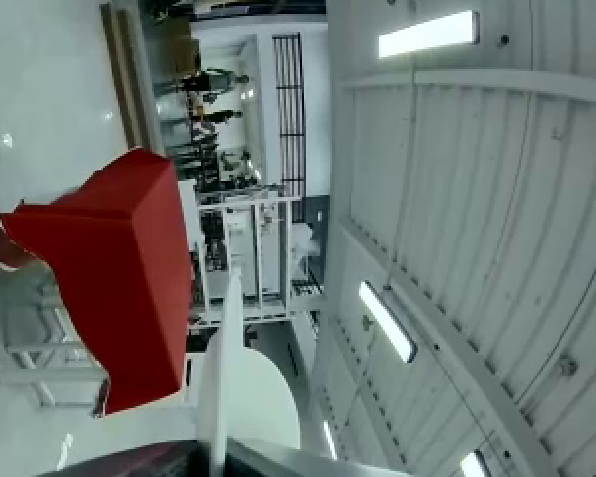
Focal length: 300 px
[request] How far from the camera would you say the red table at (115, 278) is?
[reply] 51.4 cm.
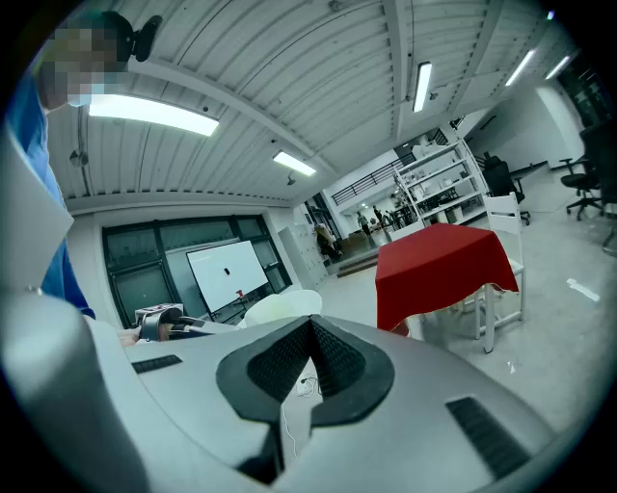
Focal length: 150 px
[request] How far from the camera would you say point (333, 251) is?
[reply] 501.8 cm.
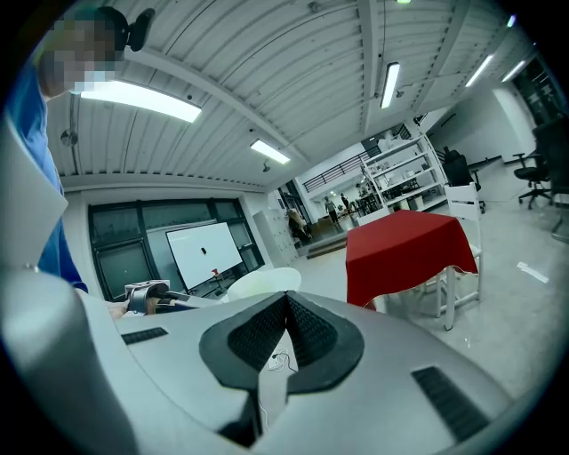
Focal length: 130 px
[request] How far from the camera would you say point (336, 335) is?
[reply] 5.3 cm.
